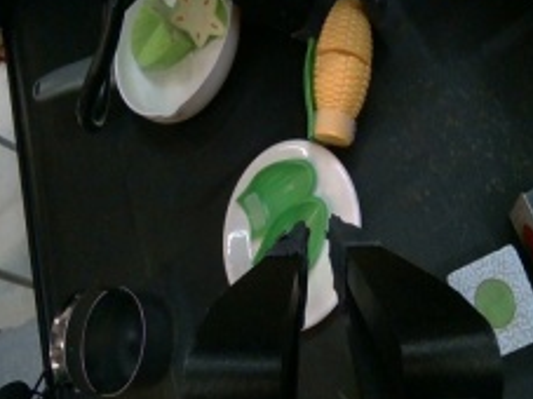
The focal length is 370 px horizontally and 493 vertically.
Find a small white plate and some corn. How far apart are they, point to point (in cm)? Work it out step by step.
Small white plate: at (334, 186), depth ≈ 23.3 cm
Corn: at (346, 48), depth ≈ 22.4 cm
Difference across the image ≈ 6.3 cm
Depth difference = 23.3 - 22.4 = 0.9 cm
Total distance = √(difference across the image² + depth difference²) = √(6.3² + 0.9²) = 6.4 cm
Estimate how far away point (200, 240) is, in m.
0.269
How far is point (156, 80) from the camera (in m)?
0.306
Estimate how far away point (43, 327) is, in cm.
30.8
